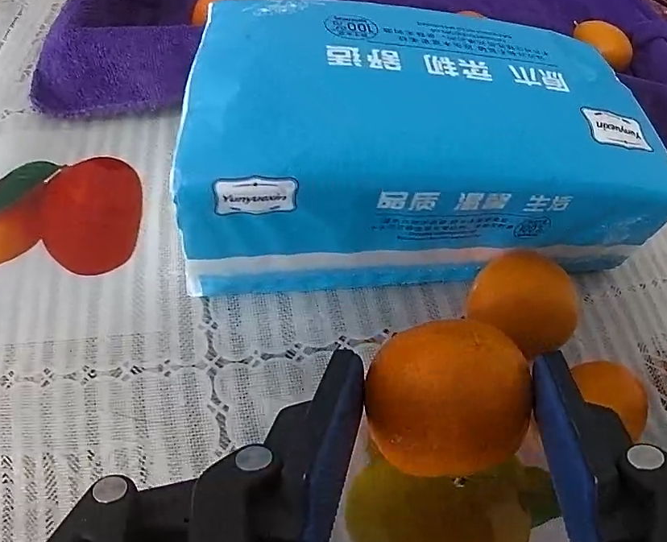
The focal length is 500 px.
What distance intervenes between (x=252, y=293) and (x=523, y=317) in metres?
0.082

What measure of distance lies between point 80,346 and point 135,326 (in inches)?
0.78

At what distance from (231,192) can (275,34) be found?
5.4 cm

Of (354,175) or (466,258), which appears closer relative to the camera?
(354,175)

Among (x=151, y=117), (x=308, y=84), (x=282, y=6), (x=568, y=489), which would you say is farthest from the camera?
(x=151, y=117)

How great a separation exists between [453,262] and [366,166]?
52 millimetres

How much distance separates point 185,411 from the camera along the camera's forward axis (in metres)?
0.132

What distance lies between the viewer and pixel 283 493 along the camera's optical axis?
0.245ft

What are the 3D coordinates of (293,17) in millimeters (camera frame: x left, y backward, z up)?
(15, -136, 75)

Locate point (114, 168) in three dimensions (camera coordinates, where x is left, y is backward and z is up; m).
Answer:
(0.086, -0.175, 0.037)

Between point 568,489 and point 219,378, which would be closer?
point 568,489

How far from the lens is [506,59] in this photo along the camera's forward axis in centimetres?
13.9

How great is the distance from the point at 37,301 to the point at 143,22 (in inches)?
5.72

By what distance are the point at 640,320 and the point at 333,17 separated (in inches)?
6.20

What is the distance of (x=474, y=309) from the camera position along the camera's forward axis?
0.140m

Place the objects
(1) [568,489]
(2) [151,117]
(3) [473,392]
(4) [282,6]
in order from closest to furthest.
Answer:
(1) [568,489]
(3) [473,392]
(4) [282,6]
(2) [151,117]

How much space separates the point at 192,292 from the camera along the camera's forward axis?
5.82 inches

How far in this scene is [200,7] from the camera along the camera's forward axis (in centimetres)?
18.0

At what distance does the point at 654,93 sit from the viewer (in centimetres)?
19.6

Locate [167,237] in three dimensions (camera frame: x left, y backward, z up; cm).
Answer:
(5.7, -16.2, 1.0)

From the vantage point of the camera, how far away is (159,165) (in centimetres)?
17.9

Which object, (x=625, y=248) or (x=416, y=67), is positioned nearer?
(x=416, y=67)

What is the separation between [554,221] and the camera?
5.23 inches
